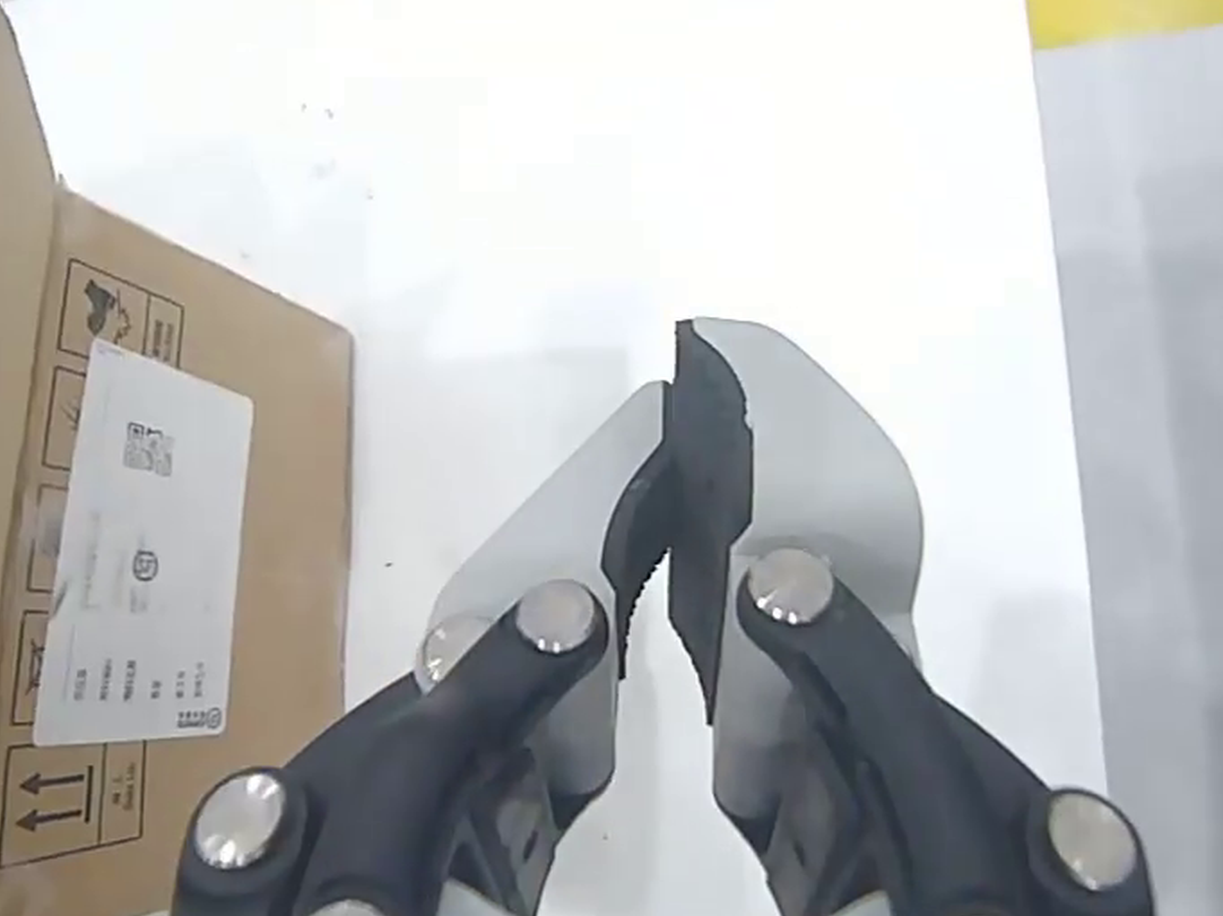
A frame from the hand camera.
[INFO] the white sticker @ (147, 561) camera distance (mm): 294
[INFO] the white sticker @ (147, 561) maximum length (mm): 127
